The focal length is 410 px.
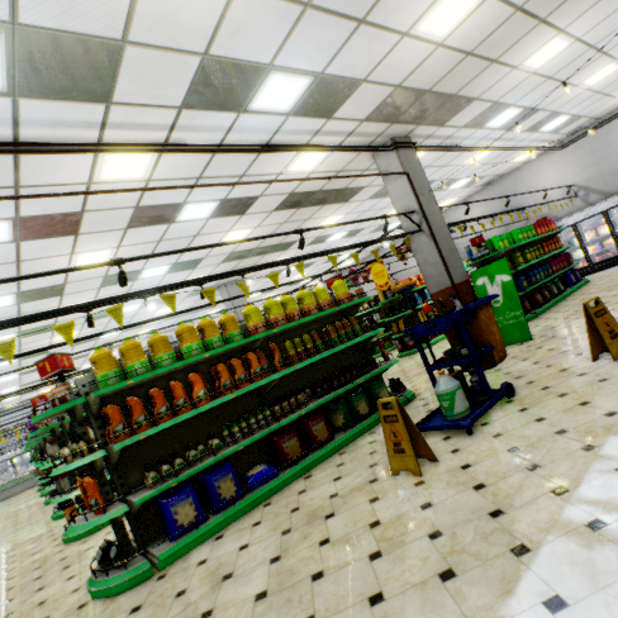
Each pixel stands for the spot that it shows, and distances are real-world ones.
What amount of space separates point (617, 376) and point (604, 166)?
1369 cm

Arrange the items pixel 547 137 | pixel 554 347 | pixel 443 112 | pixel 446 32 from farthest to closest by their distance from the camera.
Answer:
pixel 547 137
pixel 443 112
pixel 554 347
pixel 446 32

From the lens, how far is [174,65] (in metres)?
4.72

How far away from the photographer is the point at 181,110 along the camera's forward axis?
5497 mm

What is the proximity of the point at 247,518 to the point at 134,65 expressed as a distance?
508 centimetres

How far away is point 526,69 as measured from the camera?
805 centimetres

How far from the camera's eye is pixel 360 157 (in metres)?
9.21

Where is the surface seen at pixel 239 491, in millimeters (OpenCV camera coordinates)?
(-813, 2199, 4833)

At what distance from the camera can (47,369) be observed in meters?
4.60

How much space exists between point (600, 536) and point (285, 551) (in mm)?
2361

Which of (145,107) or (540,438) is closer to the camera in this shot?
(540,438)

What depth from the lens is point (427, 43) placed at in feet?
19.8

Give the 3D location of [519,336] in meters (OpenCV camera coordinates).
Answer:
(4.17, 0.54, 7.74)

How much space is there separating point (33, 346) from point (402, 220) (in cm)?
1296

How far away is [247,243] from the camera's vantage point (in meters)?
12.3

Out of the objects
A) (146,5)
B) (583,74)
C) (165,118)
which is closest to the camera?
(146,5)

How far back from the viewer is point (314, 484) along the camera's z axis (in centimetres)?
470

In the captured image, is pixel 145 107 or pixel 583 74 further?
pixel 583 74

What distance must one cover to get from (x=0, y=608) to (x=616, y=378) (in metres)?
7.59

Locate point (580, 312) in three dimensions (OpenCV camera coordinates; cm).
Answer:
(580, 7, 832)

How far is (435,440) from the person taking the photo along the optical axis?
4.49 metres

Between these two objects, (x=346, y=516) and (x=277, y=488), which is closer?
(x=346, y=516)

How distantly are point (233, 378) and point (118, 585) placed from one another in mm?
2452
